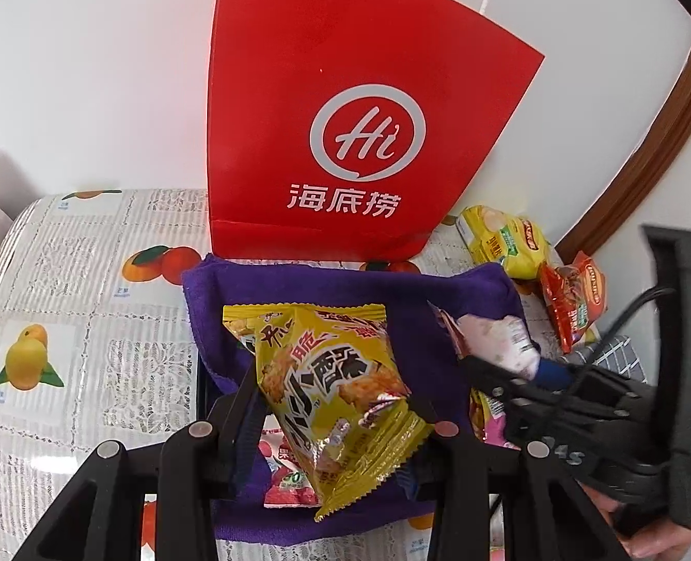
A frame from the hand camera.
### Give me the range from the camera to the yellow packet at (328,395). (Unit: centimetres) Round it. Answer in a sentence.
The estimated depth of the yellow packet at (328,395) from the camera is 8 cm.

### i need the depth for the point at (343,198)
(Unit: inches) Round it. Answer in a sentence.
Seen from the camera, the point at (343,198) lies at a depth of 10 in.

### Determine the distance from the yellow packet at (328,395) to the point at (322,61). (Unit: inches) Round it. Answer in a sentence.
A straight line from the yellow packet at (328,395) to the point at (322,61) would be 7 in long.

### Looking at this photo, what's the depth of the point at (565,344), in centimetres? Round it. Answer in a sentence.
The camera sees the point at (565,344) at a depth of 36 cm.

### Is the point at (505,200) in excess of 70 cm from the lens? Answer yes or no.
No.

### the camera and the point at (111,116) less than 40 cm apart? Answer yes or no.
Yes.

